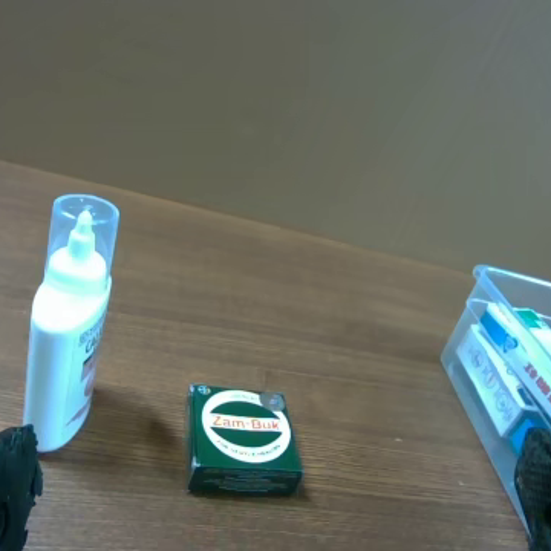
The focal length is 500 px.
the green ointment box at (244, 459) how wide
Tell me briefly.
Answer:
roughly 63 millimetres
